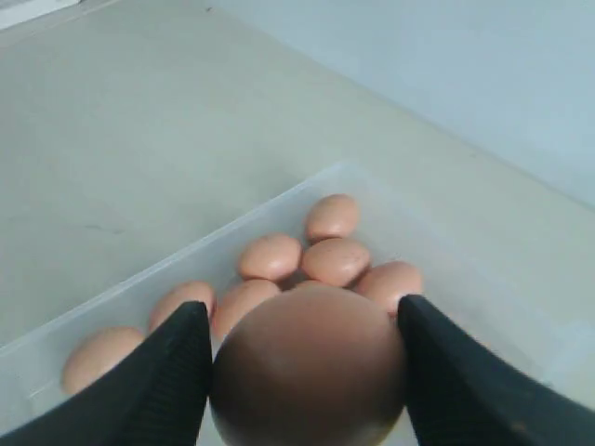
- Tell me if the spot at 310,343 is farther away than the spot at 516,308.
- no
- How far from the camera would you say the spot at 286,87 is? Roughly is fine.
- 59 centimeters
- Is the spot at 242,15 nearer to the point the photo was taken from than the spot at 424,49?
- no
- please estimate depth for the spot at 364,32
Roughly is fine.
- 55 centimeters
- depth of the spot at 82,413
Roughly is fine.
- 7 centimeters
